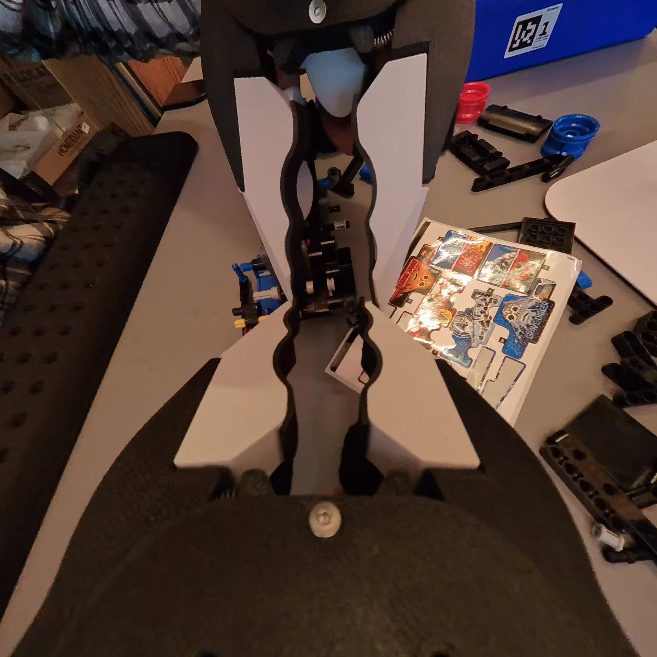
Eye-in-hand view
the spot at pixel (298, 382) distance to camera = 18.2 centimetres
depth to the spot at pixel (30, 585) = 15.3 centimetres
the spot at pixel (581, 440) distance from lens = 13.9 centimetres
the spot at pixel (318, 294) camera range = 15.7 centimetres
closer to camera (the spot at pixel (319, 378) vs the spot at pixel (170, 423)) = The spot at pixel (170, 423)
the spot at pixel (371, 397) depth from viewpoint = 7.9 centimetres
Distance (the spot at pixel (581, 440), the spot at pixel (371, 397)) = 13.5 centimetres
